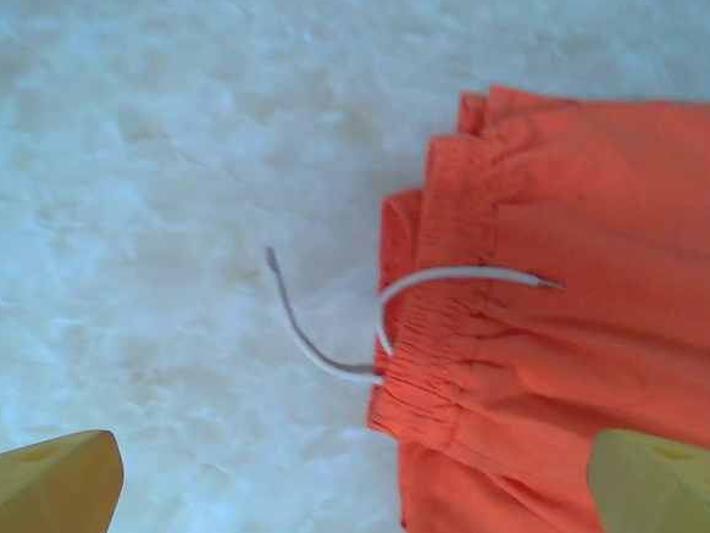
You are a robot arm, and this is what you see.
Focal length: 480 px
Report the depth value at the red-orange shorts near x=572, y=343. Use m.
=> 0.242 meters.
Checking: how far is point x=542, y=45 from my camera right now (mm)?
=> 363 millimeters.
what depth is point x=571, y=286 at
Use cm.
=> 25.3 centimeters.
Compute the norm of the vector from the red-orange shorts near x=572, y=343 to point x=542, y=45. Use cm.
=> 24.1 centimeters.
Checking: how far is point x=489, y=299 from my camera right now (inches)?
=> 10.0 inches.
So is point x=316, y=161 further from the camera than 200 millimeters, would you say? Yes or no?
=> Yes.
